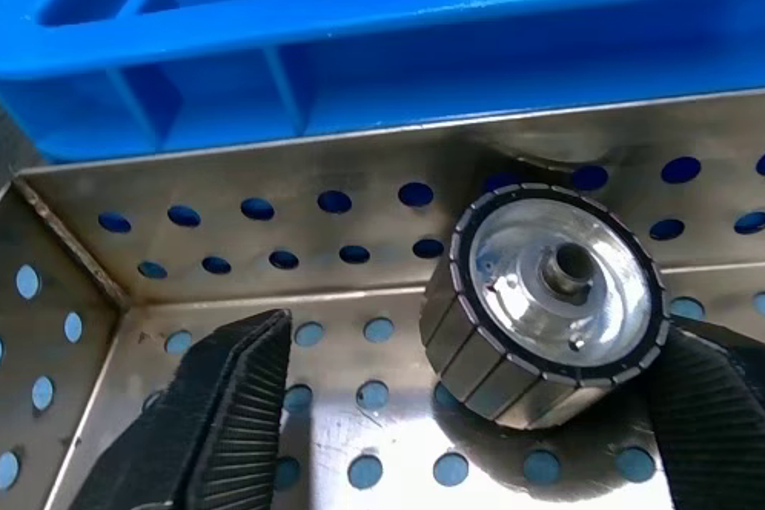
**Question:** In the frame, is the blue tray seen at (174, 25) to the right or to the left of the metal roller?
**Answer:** left

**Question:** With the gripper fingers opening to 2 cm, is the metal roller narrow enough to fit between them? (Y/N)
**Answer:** N

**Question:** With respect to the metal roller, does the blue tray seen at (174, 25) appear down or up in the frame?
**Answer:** up

